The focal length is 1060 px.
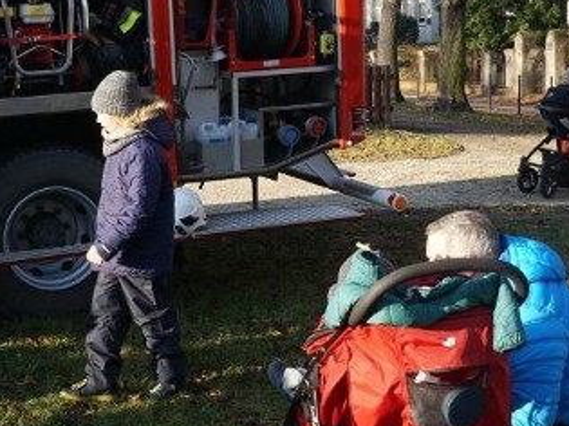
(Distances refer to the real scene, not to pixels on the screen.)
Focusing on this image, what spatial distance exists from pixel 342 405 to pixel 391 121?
15.5 meters

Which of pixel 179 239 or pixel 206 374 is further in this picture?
pixel 179 239

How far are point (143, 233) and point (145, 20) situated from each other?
2.05 meters

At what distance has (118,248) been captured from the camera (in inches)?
196

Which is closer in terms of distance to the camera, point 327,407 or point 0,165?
point 327,407

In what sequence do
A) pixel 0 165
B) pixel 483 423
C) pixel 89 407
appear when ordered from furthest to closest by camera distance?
pixel 0 165 → pixel 89 407 → pixel 483 423

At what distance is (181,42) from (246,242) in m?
2.34

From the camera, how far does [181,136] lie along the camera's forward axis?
6.92 meters

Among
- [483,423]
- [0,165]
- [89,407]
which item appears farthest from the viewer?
[0,165]

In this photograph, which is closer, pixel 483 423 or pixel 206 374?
pixel 483 423

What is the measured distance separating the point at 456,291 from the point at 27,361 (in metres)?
3.22

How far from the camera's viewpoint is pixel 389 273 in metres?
3.40

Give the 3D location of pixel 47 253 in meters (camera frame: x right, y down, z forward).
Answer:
(-1.45, 0.25, 6.38)

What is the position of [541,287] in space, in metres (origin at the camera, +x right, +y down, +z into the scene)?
(0.84, 0.25, 3.68)

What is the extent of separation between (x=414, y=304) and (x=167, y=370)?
2.30m

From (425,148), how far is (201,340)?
9.04 metres

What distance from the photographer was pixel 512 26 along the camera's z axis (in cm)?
3120

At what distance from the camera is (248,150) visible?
7188 mm

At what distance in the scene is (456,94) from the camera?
2111 centimetres

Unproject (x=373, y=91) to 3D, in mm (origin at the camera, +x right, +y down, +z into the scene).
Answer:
(1433, -2028, 18004)

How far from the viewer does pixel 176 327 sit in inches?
209

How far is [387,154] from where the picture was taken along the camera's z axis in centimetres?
1437

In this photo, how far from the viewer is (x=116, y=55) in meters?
6.63
